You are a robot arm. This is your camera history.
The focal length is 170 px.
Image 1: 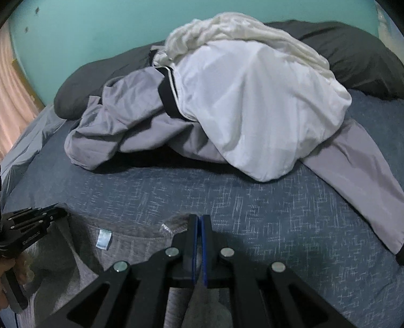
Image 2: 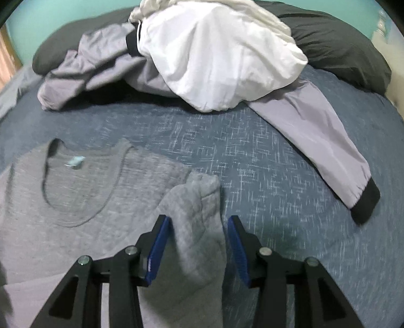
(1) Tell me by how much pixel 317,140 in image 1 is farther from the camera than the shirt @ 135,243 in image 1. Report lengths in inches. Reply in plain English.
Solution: Roughly 1.2 inches.
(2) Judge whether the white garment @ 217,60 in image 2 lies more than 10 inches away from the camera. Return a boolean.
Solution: false
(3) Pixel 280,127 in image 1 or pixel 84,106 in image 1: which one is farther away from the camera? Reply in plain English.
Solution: It would be pixel 84,106 in image 1.
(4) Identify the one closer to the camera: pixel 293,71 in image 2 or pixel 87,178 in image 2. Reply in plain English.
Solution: Pixel 87,178 in image 2, by the look of it.
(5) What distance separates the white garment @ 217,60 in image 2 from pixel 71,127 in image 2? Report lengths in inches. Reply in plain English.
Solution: Looks like 10.4 inches.
